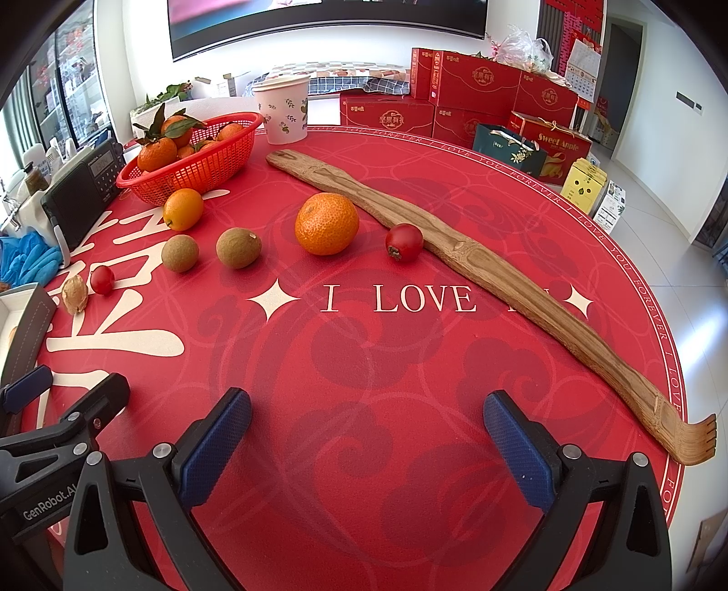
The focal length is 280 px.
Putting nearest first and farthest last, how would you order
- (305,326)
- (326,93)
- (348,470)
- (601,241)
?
1. (348,470)
2. (305,326)
3. (601,241)
4. (326,93)

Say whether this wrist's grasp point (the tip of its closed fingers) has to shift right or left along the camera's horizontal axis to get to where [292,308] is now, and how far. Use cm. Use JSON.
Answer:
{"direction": "left", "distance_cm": 3.9}

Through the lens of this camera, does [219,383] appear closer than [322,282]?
Yes

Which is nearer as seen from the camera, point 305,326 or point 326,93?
point 305,326

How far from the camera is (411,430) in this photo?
0.346 ft

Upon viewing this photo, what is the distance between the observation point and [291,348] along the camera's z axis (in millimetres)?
127

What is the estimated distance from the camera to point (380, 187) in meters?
0.213

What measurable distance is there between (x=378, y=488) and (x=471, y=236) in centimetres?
16.1

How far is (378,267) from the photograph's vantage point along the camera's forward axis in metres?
0.159

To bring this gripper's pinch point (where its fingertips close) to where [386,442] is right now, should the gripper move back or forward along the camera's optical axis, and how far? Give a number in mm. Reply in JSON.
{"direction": "back", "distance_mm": 27}

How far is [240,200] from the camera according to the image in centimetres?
20.7

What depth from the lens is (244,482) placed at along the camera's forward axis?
0.296ft

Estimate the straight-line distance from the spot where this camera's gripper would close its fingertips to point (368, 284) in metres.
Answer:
0.055

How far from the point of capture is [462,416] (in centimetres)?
10.8

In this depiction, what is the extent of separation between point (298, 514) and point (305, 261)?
0.132 metres

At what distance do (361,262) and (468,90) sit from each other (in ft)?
4.146

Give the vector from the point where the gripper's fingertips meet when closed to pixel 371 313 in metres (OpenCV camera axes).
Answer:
(0.001, -0.035, 0.011)

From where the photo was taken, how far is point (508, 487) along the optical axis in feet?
0.289

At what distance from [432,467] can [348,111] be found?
131.1 cm

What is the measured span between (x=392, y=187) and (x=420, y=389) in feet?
0.547

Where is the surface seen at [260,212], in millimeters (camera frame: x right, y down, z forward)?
(-81, -75, 194)

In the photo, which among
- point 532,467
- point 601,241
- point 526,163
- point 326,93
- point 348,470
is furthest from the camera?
point 326,93

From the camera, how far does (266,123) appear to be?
262 millimetres

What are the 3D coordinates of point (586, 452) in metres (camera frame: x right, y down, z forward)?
(0.106, 0.068, 0.092)

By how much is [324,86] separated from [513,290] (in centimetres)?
143.6

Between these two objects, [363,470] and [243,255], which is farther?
[243,255]

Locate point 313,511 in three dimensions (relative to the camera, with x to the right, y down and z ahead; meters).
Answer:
(-0.020, 0.076, 0.085)
